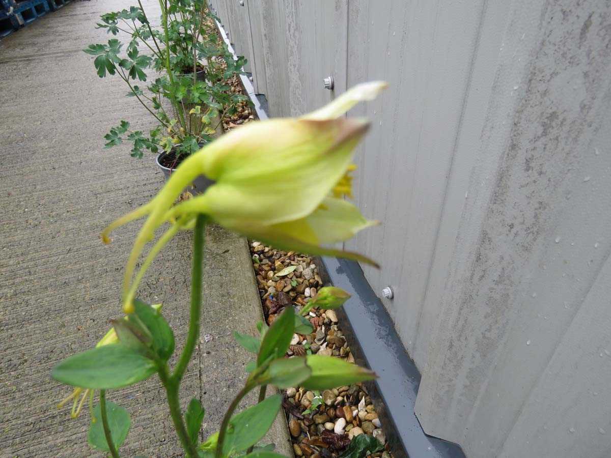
Physically, out of the yellow-green aquilegia flower at (266, 187) and the green leaf at (104, 367), the larger is the yellow-green aquilegia flower.
To grasp the flower petal at (277, 172), the gripper must open about 0.021 meters.
The range from the camera to the flower petal at (277, 172) is 0.114 meters.
Between the green leaf at (104, 367) and the yellow-green aquilegia flower at (266, 187), the one that lies farther from the camera is the green leaf.
